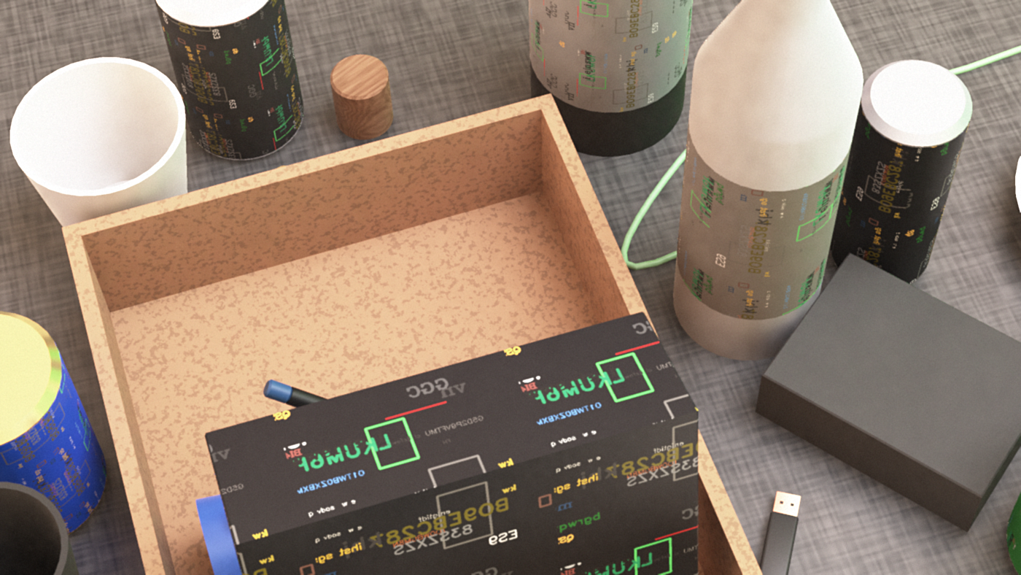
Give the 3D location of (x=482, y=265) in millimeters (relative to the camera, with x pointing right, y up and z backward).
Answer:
(-15, 12, -1015)

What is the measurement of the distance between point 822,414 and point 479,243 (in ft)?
0.704

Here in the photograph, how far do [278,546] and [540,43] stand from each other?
0.381 meters

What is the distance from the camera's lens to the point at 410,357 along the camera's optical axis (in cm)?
98.5

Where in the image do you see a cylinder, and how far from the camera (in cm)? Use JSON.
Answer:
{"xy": [362, 96], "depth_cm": 103.5}

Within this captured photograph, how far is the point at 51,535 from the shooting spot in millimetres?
844

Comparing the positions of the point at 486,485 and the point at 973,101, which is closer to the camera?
the point at 486,485

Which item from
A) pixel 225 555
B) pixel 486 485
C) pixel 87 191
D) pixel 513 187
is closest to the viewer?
pixel 486 485

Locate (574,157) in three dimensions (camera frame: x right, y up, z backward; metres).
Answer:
(0.033, 0.066, -0.963)

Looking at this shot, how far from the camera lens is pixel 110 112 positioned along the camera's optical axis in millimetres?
1012

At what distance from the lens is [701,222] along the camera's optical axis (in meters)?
0.903

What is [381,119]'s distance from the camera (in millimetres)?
1057

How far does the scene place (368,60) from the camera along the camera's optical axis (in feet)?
3.440

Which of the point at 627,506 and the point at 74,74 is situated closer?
the point at 627,506

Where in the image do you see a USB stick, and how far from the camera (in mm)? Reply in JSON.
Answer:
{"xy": [780, 535], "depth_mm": 918}

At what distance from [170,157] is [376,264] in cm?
13.0

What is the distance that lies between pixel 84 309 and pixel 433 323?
18.4 cm

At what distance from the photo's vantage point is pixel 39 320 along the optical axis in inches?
39.61

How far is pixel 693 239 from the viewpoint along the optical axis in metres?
0.922
